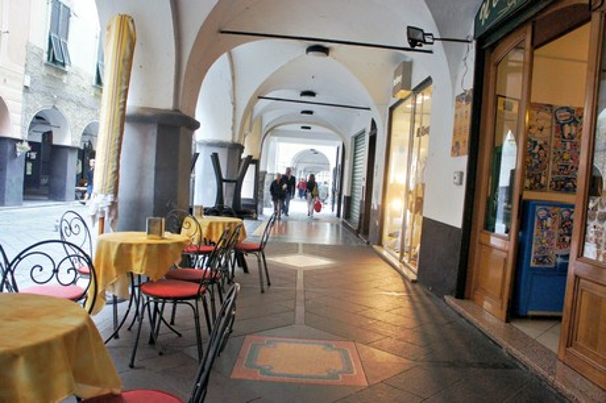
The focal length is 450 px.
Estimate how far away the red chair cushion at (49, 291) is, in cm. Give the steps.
Endpoints: (21, 288), (82, 298)
True size ≈ 38.3 cm
Size in pixels = √((82 - 21)² + (298 - 288)²) = 62 px
Depth = focal length · true size / size in pixels = 450 · 38.3 / 62 = 278.0 cm
